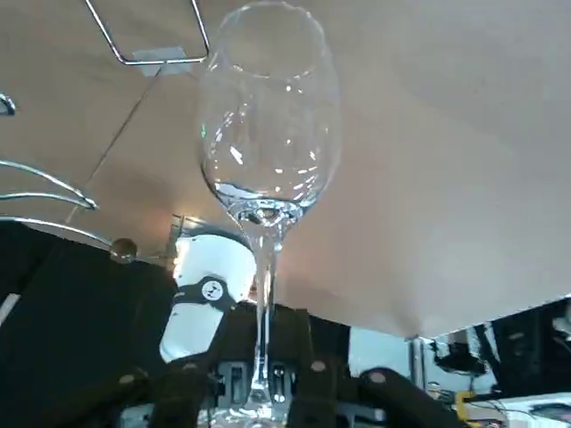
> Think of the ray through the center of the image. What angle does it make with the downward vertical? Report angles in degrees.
About 54°.
